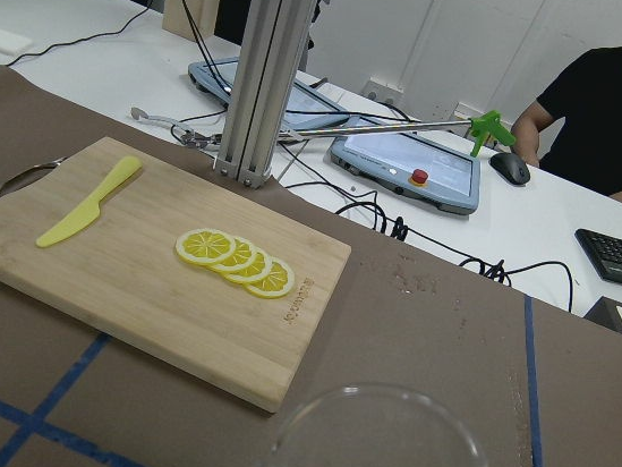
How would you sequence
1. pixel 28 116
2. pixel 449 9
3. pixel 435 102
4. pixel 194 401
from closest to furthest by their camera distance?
pixel 194 401, pixel 28 116, pixel 449 9, pixel 435 102

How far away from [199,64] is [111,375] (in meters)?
0.835

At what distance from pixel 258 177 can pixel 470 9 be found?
1975 millimetres

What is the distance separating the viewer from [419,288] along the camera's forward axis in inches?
24.43

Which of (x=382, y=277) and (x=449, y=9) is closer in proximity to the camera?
(x=382, y=277)

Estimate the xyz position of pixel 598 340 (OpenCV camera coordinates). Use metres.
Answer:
(0.357, 0.133, 0.640)

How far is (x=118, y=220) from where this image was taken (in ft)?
1.765

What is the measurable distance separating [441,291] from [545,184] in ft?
2.417

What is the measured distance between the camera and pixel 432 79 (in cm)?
245.4

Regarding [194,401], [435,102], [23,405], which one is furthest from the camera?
[435,102]

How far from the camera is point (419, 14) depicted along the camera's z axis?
2311 millimetres

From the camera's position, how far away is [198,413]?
420 millimetres

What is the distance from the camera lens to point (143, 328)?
44.6cm

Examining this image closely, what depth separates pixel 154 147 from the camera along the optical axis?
26.42 inches

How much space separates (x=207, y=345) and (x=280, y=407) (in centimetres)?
8.1

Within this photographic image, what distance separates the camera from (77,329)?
0.447m

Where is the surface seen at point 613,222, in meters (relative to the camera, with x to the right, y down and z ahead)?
(0.682, -0.024, 1.163)

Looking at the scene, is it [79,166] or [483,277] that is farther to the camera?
[483,277]

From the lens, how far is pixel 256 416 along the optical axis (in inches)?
16.98

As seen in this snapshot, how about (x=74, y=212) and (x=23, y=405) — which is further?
(x=74, y=212)

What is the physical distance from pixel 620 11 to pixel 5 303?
2.449 meters

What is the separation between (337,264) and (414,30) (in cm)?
205.6

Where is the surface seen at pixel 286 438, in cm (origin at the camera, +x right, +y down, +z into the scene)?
(-2.0, 16.5, 42.3)
